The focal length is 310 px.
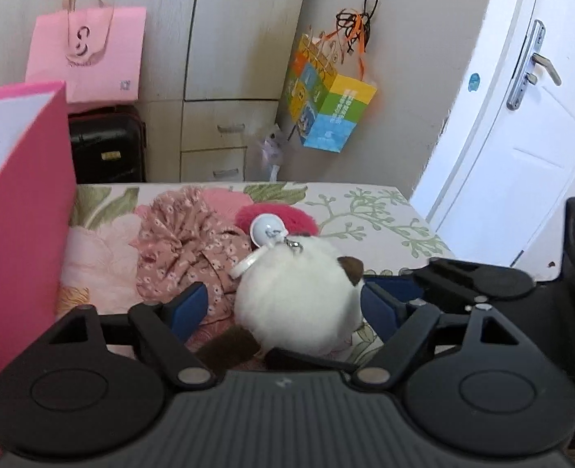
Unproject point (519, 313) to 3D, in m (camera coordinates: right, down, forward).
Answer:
(0.122, 0.044, 0.123)

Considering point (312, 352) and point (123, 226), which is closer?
point (312, 352)

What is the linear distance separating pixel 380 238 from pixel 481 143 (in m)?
0.428

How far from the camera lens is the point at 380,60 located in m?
0.576

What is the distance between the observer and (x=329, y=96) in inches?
23.12

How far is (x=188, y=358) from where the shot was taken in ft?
0.215

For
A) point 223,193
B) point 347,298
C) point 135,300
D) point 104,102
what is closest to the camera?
point 347,298

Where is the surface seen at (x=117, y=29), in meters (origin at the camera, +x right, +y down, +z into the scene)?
(-0.410, -0.486, 0.528)

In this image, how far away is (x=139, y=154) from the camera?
69.6 centimetres

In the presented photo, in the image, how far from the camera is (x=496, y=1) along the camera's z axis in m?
0.307

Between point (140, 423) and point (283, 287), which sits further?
point (283, 287)

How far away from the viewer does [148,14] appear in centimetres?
60.6

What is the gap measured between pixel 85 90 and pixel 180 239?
638 millimetres

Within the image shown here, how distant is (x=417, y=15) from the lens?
18.06 inches

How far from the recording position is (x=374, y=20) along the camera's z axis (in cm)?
56.7

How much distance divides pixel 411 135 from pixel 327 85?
20.2cm

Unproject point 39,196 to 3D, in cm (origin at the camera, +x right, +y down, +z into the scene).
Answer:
(-15.1, -2.0, 14.0)

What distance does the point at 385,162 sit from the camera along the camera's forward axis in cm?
62.1

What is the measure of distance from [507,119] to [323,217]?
1.753 ft

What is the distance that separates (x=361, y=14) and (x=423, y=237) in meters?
0.586

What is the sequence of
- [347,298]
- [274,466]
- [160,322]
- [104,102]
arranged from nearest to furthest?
1. [274,466]
2. [160,322]
3. [347,298]
4. [104,102]

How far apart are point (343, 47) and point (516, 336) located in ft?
2.387

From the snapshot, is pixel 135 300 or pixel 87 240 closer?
pixel 135 300
